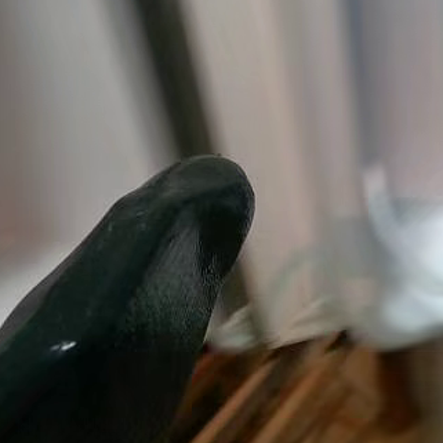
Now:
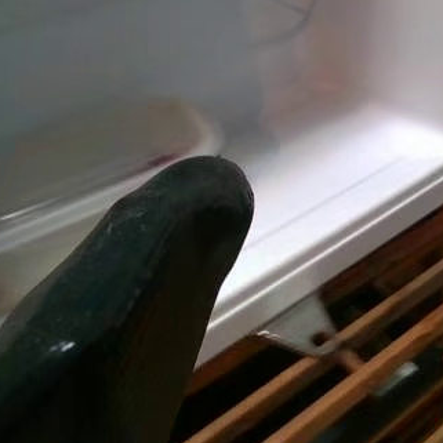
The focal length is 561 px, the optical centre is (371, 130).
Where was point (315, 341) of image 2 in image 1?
out of view
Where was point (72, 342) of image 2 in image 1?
on the gripper
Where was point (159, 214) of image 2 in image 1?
on the gripper
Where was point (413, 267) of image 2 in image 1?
out of view
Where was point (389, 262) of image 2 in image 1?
out of view
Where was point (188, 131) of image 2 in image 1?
out of view
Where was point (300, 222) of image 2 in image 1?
out of view
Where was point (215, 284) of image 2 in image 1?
on the gripper
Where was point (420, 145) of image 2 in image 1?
hidden
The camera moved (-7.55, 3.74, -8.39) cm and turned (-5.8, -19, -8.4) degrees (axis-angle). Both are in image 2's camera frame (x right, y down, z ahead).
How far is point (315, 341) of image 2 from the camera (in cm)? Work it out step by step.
In image 1: out of view, so can't triangulate
Depth by eye ≈ 33.6 cm
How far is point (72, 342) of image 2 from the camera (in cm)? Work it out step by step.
In image 1: it moves with the camera, so can't triangulate
Depth by eye ≈ 5.5 cm
